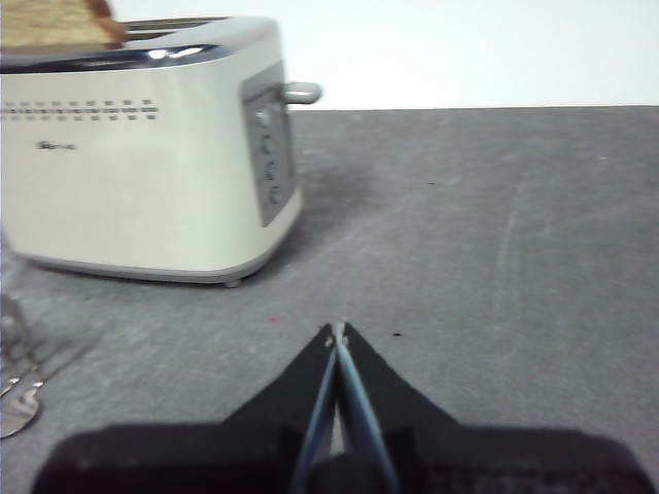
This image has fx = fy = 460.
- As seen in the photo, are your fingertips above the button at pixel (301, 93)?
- no
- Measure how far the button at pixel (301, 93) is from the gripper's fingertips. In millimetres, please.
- 272 millimetres
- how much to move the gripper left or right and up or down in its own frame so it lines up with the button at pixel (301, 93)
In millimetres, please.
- left by 28 millimetres / up by 53 millimetres
